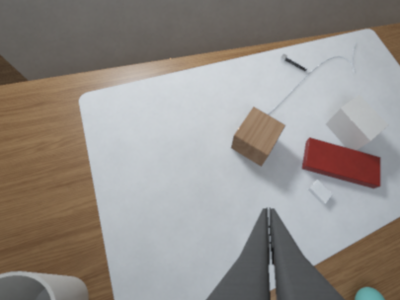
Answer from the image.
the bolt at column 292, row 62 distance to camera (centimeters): 49.7
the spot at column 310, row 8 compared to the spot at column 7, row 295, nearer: spot at column 7, row 295
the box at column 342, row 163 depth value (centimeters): 41.0
